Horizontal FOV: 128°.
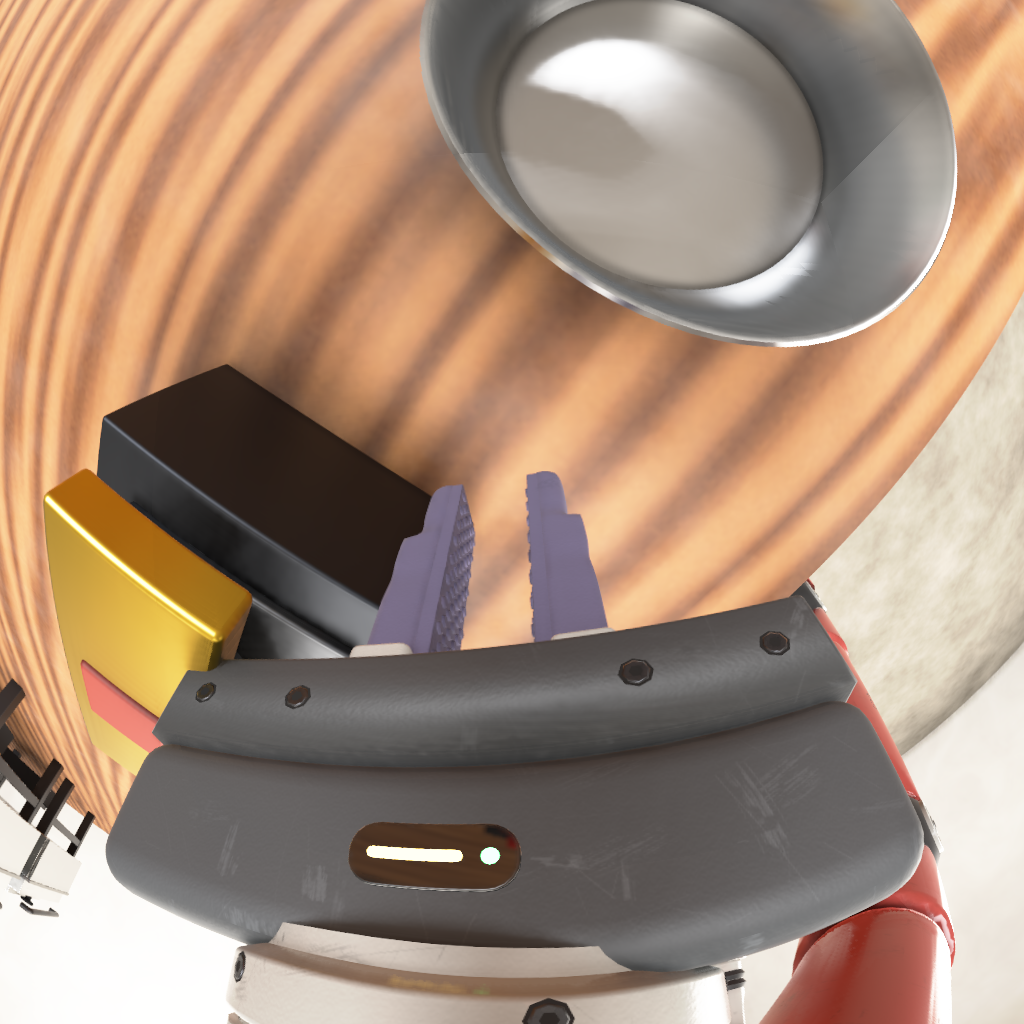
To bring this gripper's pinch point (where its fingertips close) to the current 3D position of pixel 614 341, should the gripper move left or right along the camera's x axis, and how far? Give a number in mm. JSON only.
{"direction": "right", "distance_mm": 49}

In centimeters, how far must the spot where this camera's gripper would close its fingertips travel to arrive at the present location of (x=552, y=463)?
7.4

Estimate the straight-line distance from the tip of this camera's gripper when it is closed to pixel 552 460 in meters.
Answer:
0.07

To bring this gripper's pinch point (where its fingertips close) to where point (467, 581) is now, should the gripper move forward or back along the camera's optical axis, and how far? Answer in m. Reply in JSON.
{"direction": "back", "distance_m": 0.022}

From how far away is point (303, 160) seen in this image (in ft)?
0.50

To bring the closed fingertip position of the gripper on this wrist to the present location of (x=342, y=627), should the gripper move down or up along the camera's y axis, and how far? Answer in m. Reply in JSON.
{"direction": "down", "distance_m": 0.045}

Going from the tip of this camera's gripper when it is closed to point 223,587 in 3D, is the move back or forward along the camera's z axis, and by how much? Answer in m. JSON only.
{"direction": "back", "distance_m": 0.082}

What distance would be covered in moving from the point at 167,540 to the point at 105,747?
120mm

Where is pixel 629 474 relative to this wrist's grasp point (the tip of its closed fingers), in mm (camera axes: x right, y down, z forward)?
(62, -16, 67)

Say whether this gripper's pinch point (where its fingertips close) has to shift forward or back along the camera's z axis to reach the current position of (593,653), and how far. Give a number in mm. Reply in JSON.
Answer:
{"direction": "back", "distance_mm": 91}

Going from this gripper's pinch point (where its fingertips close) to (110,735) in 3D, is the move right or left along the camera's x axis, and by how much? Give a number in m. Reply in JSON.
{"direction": "left", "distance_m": 0.127}

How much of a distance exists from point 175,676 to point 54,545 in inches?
1.45

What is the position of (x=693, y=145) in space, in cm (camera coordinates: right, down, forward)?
(7.7, -15.5, 14.0)

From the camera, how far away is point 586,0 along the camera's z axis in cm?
10.6

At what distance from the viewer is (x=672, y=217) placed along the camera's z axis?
157mm

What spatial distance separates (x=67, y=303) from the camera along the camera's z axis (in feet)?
0.58

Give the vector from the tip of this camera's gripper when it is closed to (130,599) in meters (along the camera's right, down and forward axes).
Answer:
(-0.065, 0.018, -0.091)

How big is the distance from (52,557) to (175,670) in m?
0.04

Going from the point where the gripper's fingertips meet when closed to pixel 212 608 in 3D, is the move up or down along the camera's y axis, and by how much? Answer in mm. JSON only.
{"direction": "down", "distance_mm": 19}

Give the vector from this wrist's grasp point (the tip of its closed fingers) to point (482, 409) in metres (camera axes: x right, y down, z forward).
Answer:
(-0.010, -0.045, 0.056)
